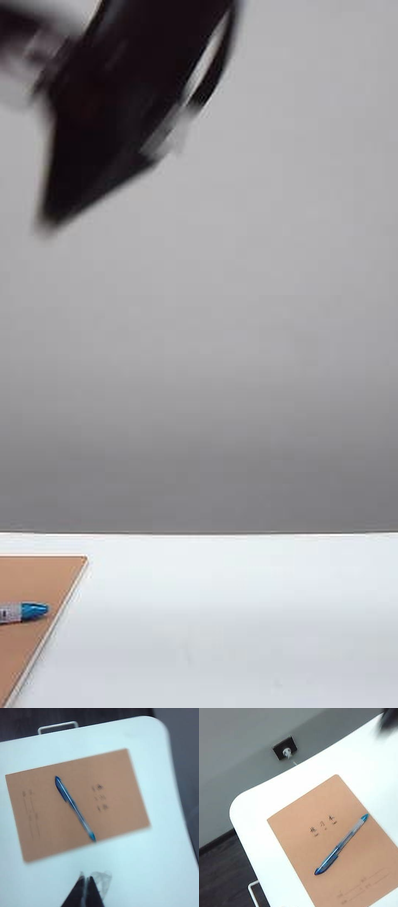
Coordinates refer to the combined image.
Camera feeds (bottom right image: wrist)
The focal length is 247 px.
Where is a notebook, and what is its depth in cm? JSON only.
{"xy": [297, 834], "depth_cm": 49.9}
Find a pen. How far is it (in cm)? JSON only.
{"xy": [342, 844], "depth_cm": 46.6}
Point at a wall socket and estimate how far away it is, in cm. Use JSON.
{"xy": [283, 746], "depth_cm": 98.7}
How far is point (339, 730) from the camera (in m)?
1.078
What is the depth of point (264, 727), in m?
0.873
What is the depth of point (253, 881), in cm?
122.2
